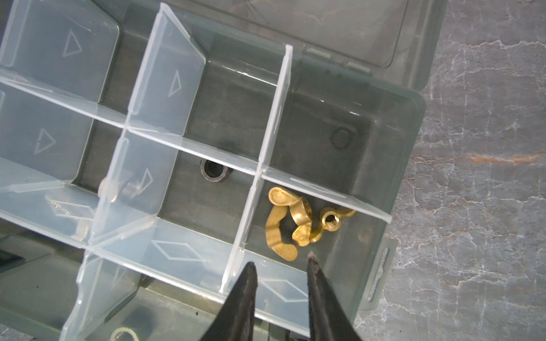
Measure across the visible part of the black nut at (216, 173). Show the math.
Actual span ≈ 2.1 cm
Opposite edges: (200, 167), (226, 177)
Span in pixels = √((226 − 200)² + (177 − 167)²) = 28 px
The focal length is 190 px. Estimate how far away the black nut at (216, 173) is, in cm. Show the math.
Distance = focal length × actual span / span in pixels = 190 × 2.1 / 28 = 14.2 cm
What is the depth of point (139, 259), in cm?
10.6
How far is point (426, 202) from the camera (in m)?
0.153
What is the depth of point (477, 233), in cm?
15.3
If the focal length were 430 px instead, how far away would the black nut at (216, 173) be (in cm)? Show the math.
Distance = focal length × actual span / span in pixels = 430 × 2.1 / 28 = 32.2 cm
